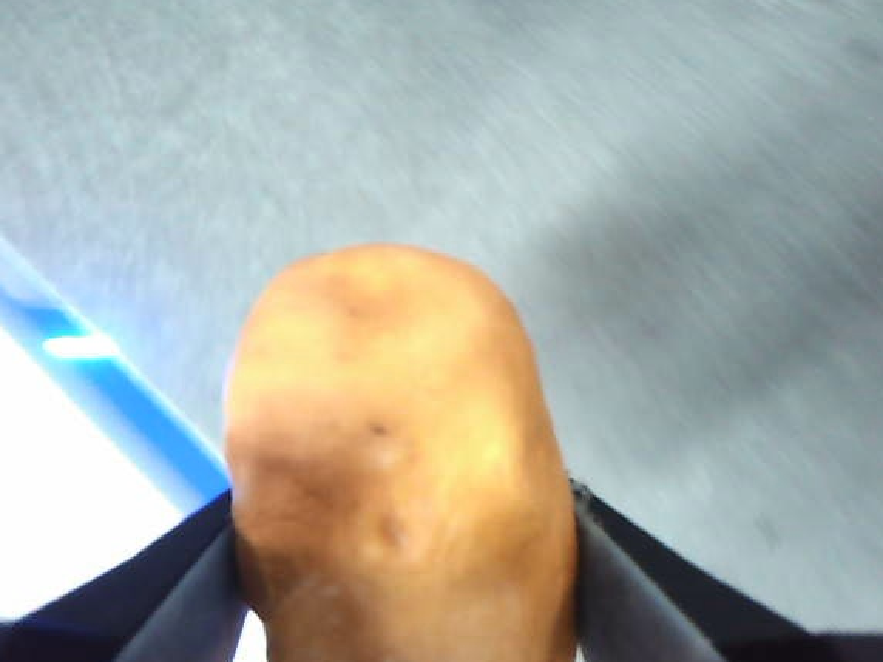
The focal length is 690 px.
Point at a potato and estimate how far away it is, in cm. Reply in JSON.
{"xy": [402, 499], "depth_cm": 8.9}
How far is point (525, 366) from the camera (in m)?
0.108
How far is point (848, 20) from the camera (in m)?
0.218
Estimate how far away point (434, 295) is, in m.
0.102
